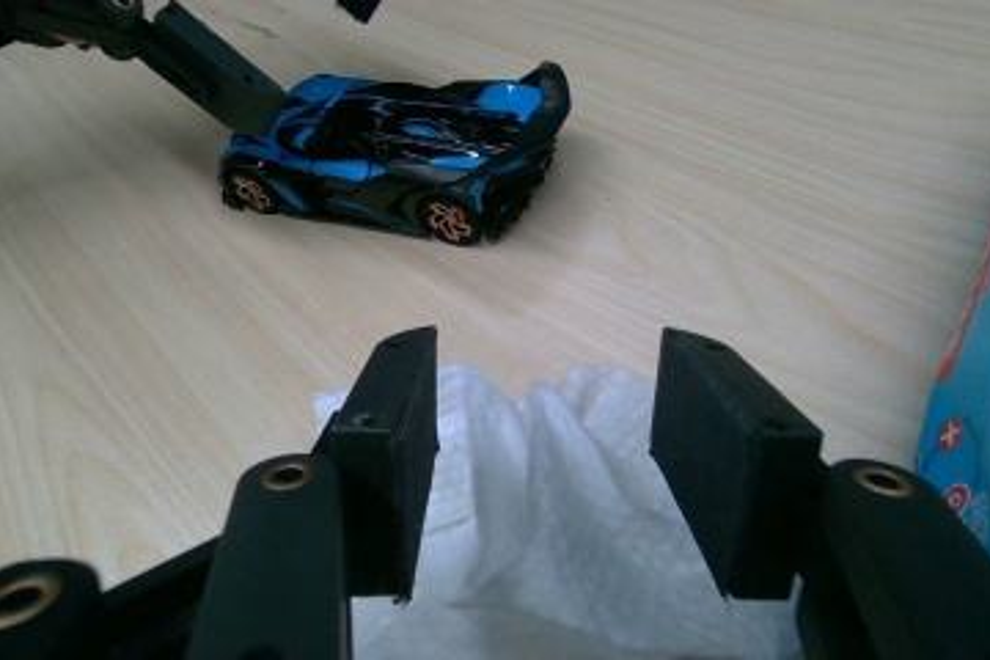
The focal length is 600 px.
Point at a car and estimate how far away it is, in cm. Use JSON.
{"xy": [405, 158], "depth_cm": 20.7}
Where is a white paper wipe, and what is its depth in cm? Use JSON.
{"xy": [565, 570], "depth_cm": 13.5}
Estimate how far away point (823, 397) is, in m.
0.154
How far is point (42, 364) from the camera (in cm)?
21.1
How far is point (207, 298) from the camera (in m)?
0.219
